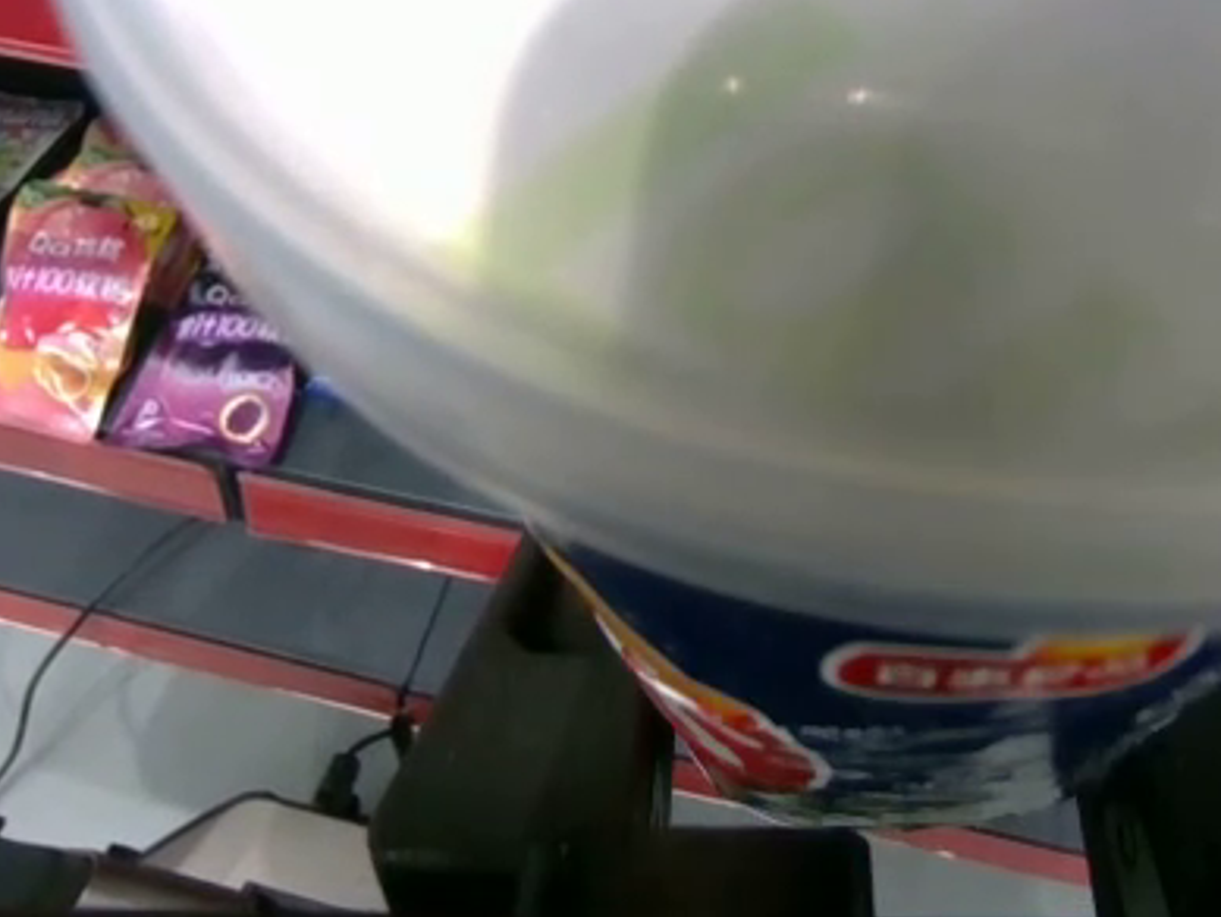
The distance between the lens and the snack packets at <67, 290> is 68 centimeters.
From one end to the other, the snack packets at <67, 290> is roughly 16 centimeters.
